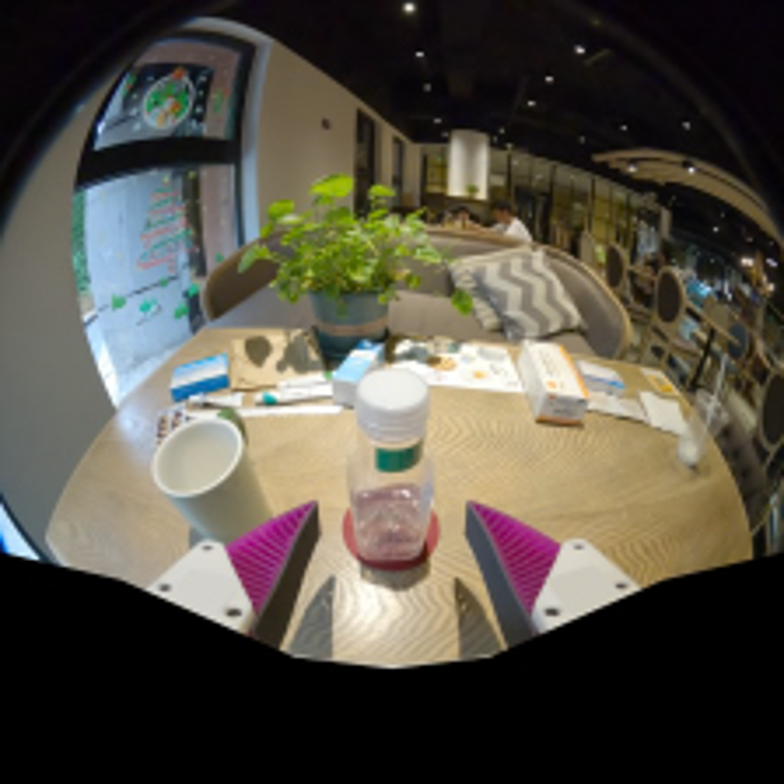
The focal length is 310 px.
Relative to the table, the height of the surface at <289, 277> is 6 inches.
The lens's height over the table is 10 inches.
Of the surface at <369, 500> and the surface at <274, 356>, the surface at <369, 500> is higher.
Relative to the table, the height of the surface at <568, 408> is 1 inch.
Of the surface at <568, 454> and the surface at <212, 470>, the surface at <568, 454> is lower.
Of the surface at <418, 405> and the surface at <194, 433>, the surface at <418, 405> is higher.
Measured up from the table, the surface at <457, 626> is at 0 inches.
